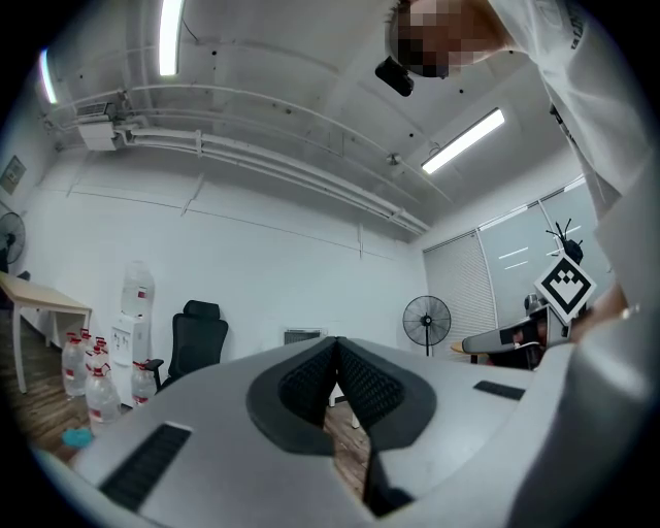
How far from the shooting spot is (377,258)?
2576 mm

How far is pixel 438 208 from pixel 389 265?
1.566 m

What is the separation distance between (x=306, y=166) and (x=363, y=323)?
215.2 centimetres

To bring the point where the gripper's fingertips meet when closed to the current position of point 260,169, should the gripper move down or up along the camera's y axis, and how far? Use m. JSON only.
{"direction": "up", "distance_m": 1.154}

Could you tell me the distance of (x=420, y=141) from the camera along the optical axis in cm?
201.1

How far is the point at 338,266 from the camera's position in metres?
2.152

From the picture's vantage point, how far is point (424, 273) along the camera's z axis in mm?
2700

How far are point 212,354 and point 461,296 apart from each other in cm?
330.0

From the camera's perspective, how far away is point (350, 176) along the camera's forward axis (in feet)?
8.943

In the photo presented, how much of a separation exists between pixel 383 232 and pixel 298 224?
5.426 feet

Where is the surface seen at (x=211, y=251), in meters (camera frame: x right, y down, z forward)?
(-1.294, -0.105, 1.436)

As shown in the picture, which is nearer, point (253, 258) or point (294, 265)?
point (253, 258)

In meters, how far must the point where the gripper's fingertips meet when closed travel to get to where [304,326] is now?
1.750

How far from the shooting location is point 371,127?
1.948 metres

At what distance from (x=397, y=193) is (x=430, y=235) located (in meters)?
1.100

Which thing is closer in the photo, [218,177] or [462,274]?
[218,177]

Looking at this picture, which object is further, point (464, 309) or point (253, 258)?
point (464, 309)

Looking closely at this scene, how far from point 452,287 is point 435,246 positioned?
2.635ft

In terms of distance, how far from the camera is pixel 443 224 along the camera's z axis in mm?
2519

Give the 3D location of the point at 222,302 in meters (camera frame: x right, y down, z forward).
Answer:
(-1.106, 0.423, 1.354)

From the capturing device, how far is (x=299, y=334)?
47.94 inches

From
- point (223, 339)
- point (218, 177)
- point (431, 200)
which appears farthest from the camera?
point (431, 200)

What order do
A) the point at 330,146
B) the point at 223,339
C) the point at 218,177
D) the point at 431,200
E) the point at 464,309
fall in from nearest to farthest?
the point at 223,339, the point at 218,177, the point at 464,309, the point at 330,146, the point at 431,200

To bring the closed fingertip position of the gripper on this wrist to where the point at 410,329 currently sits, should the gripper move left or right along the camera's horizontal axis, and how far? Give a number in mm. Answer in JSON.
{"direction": "right", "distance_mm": 1208}

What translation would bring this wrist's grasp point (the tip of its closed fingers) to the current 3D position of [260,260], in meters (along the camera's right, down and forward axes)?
(-0.819, -0.059, 1.562)

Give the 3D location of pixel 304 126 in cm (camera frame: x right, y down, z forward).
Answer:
(-42.5, -210.2, 196.3)

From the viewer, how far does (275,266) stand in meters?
1.738
